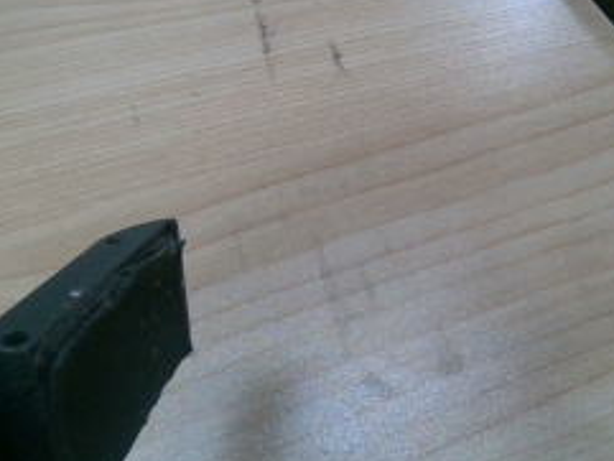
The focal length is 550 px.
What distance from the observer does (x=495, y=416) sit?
10.9 centimetres

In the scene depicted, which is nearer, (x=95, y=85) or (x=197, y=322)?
(x=197, y=322)

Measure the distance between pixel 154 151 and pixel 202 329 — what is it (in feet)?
0.187

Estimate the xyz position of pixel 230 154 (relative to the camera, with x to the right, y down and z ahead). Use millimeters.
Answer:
(-21, -21, 155)

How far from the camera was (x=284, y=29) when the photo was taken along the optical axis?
0.591 feet

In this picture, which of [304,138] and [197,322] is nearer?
[197,322]

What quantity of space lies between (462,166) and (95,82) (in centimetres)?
11.6

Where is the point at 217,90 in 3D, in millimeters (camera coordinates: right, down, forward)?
(-26, -42, 169)

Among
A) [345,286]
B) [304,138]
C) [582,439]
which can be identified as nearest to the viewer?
[582,439]

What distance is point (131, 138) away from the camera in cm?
16.3

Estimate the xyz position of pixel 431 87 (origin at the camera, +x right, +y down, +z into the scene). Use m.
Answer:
(0.037, -0.042, 0.158)

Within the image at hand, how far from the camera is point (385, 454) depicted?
109 millimetres

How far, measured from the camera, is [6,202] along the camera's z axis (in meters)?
0.157

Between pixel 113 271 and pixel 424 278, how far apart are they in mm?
73

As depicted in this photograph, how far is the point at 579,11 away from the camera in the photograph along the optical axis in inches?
6.59

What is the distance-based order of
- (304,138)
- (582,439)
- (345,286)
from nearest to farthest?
(582,439), (345,286), (304,138)

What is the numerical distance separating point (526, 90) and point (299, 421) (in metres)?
0.110

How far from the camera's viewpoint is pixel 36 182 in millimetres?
159

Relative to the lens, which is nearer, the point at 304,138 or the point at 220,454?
the point at 220,454

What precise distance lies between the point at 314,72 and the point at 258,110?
22 millimetres

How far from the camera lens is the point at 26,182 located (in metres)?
0.160

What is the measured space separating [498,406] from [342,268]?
4.6cm

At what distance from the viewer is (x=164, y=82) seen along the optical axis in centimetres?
17.4
